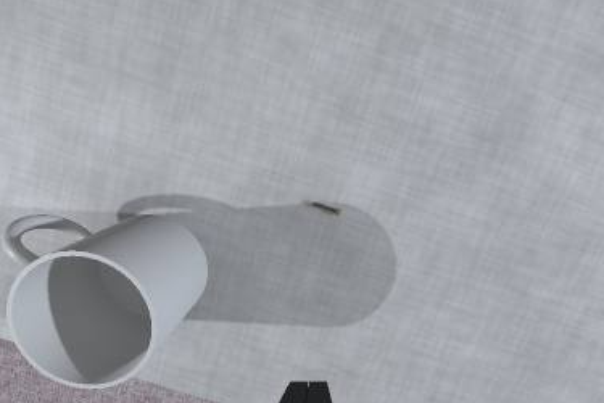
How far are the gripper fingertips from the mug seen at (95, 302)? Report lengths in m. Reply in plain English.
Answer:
My estimate: 0.296 meters.
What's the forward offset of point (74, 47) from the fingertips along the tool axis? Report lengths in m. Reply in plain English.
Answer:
I'd say 0.244 meters.
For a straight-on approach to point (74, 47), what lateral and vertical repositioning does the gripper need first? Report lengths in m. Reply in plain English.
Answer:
0.190 meters left and 0.124 meters up.
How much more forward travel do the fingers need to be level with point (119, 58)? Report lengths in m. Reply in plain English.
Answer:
0.244 meters more.
